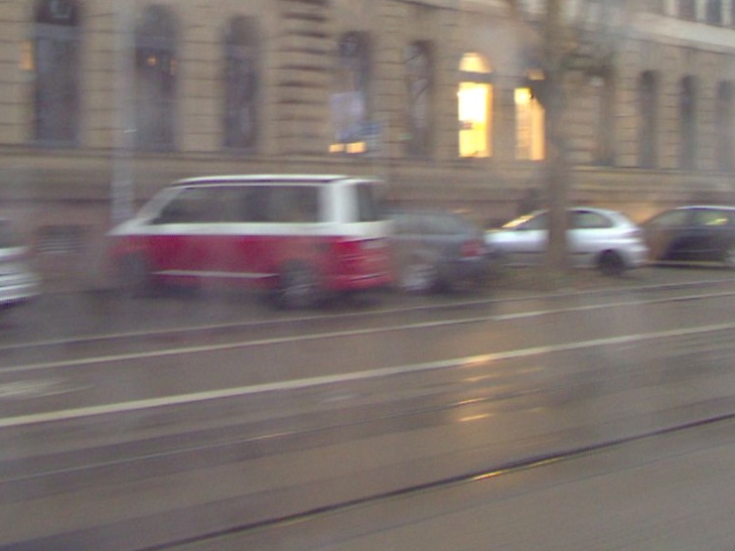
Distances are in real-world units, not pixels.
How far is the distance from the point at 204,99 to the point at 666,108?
17.8 metres

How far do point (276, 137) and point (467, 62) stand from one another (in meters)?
7.21

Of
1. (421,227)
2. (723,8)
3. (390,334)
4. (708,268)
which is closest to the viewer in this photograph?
(390,334)

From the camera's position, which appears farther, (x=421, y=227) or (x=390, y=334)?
(x=421, y=227)

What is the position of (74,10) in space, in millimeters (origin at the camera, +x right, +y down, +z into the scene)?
(-5878, -5096, 18784)

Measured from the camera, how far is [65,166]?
1836 cm

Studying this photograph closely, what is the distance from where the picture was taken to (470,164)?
26430mm

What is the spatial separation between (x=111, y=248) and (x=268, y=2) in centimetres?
810

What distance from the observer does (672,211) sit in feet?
80.0

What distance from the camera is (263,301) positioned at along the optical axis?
14.5 m

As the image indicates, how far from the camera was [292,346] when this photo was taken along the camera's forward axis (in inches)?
587

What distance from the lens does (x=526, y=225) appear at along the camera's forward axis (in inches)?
823

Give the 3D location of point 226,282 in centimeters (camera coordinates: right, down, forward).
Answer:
(-237, 13, 1638)

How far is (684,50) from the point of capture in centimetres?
3300

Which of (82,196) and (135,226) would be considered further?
(82,196)

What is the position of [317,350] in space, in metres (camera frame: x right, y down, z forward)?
(-0.77, 1.06, 14.67)

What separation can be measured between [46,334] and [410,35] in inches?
647

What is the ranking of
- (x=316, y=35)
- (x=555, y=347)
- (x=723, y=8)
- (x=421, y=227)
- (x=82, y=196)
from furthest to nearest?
(x=723, y=8) > (x=316, y=35) > (x=82, y=196) > (x=421, y=227) > (x=555, y=347)

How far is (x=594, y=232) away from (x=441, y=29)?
7.62 meters

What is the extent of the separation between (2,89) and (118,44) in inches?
96.0

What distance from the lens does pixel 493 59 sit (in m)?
26.9

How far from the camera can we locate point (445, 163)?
25675mm

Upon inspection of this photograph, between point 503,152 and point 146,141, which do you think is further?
point 503,152
